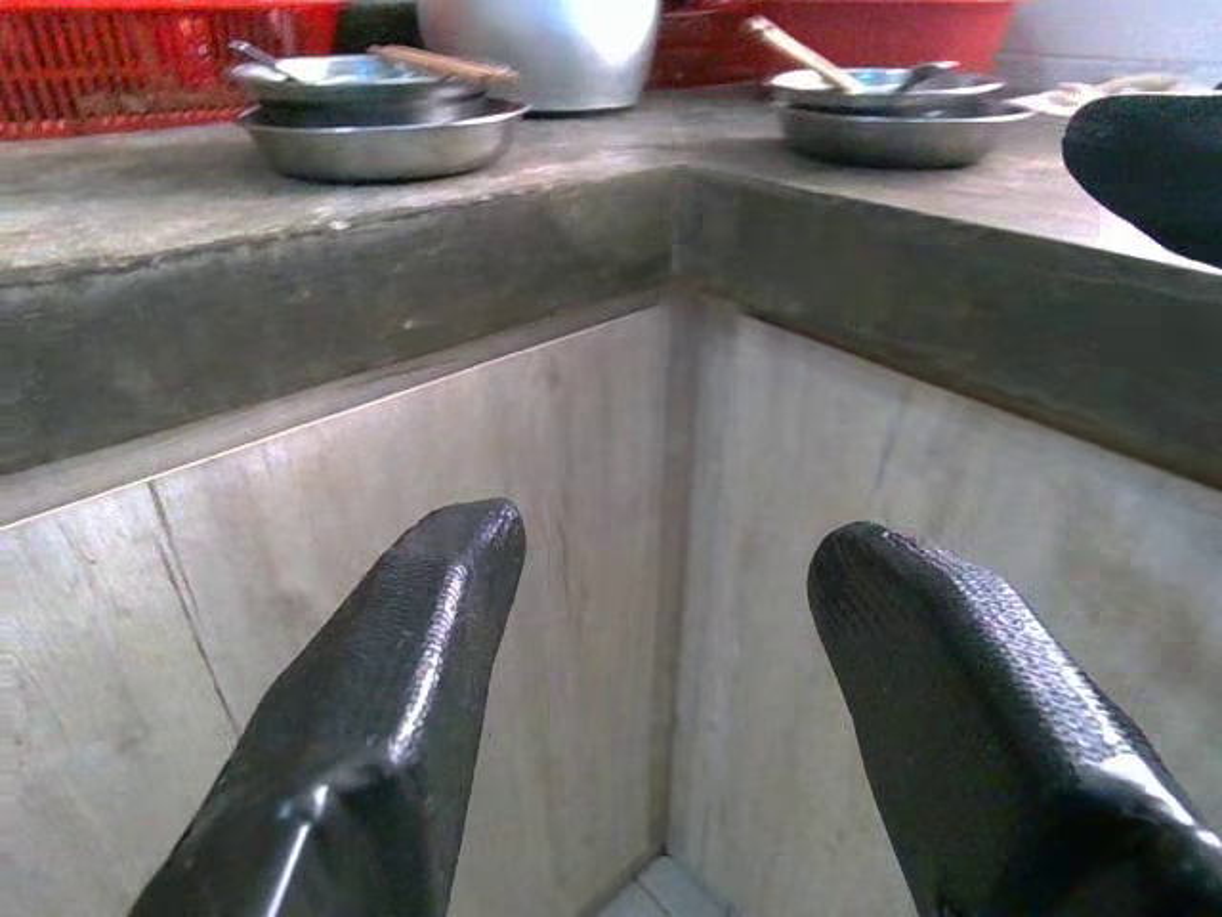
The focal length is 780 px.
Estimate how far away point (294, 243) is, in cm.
35.1
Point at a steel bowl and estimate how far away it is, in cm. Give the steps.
Pixel: (951, 138)
Edges: (786, 138), (1002, 134)
Span in pixels = √((1002 - 786)² + (138 - 134)²) = 216 px
Physical span ≈ 13.0 cm
Depth = focal length × physical span / span in pixels = 780 × 13.0 / 216 = 46.9 cm
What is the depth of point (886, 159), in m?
0.479
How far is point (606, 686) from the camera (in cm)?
69.5
